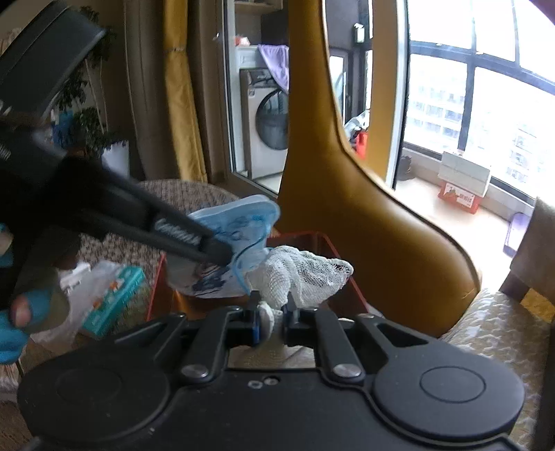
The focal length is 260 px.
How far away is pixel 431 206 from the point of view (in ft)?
5.252

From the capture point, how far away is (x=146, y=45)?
1.173m

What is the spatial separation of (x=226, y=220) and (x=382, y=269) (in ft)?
1.454

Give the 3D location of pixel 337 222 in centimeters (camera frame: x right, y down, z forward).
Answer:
(15.6, -3.4, 61.3)

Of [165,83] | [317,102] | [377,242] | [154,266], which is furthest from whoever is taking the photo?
[165,83]

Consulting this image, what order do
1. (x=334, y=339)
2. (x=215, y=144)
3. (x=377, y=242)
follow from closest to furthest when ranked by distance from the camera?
(x=334, y=339), (x=377, y=242), (x=215, y=144)

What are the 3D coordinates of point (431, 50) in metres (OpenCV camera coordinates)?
(1.321, -1.558, 1.419)

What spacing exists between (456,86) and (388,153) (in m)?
1.632

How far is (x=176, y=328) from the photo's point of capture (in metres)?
0.078

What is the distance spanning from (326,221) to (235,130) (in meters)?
1.199

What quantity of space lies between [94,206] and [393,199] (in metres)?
0.596

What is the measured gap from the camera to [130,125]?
1.577 m

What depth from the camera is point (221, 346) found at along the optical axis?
6.9cm

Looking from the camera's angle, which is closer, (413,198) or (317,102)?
(317,102)

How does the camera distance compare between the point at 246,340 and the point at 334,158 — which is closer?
the point at 246,340

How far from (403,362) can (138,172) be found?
6.989 feet

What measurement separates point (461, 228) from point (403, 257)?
4.349 feet

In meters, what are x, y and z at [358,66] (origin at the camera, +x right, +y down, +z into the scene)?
(0.853, -1.697, 2.063)

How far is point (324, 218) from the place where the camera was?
2.127ft

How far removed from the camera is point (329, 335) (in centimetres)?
7.5

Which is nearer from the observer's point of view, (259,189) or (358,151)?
(259,189)

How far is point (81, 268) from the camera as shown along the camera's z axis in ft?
0.960

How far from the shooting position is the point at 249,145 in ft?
5.688
